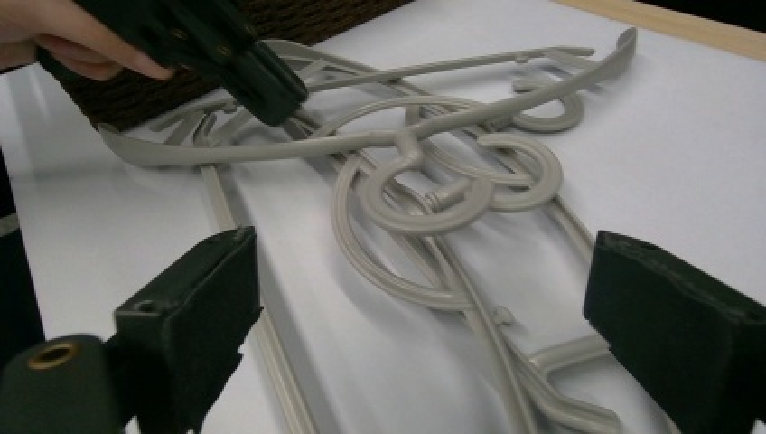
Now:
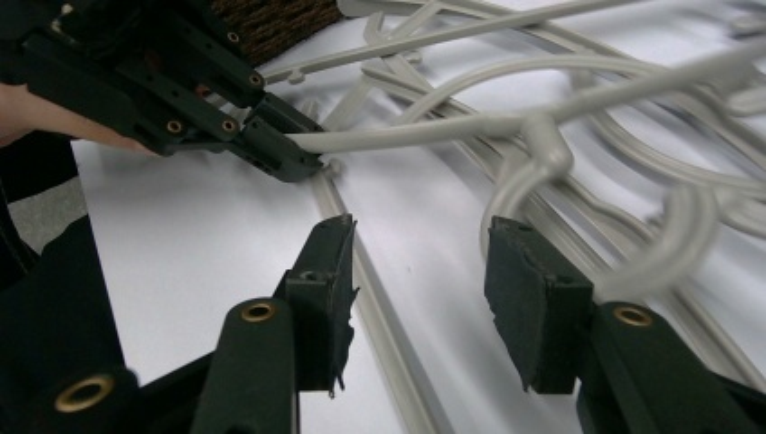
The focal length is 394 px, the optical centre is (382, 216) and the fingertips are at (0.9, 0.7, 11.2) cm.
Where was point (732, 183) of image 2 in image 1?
[496, 176]
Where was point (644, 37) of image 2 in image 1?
[462, 90]
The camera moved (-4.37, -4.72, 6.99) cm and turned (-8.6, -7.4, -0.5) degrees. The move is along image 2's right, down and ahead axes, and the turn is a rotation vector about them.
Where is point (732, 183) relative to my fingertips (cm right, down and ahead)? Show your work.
In image 1: (496, 176)
Lens distortion: small
Corrected for the turn = (496, 176) rotated by (8.6, 7.4, 0.5) degrees = (558, 113)
Disparity in x = 558 - 732 = -174 px
Pixels from centre = 558 - 382 = 176 px
Depth = (focal length × move right - pixels from centre × move ahead) / disparity = (394 × (-4.37) - 176 × 6.99) / (-174) = (-1721.78 - 1230.24) / (-174) = -2952.02 / (-174) = 17.0 cm
Right of the camera ≈ 15.3 cm
Down from the camera ≈ -1.5 cm
Offset = (right, down, depth) - fingertips = (15.3, -1.5, 17.0) - (0.9, 0.7, 11.2) = (14.4, -2.2, 5.8) cm
If I closed now, would that point be between the fingertips? no
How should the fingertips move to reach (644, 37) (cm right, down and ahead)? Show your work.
In image 1: (462, 90)
Lens distortion: small
Corrected for the turn = (462, 90) rotated by (8.6, 7.4, 0.5) degrees = (525, 16)
Disparity in x = 525 - 644 = -119 px
Pixels from centre = 525 - 382 = 143 px
Depth = (focal length × move right - pixels from centre × move ahead) / disparity = (394 × (-4.37) - 143 × 6.99) / (-119) = (-1721.78 - 999.57) / (-119) = -2721.35 / (-119) = 22.9 cm
Right of the camera ≈ 15.4 cm
Down from the camera ≈ -10.6 cm
Offset = (right, down, depth) - fingertips = (15.4, -10.6, 22.9) - (0.9, 0.7, 11.2) = (14.5, -11.3, 11.7) cm
If I closed now, would that point be between the fingertips? no
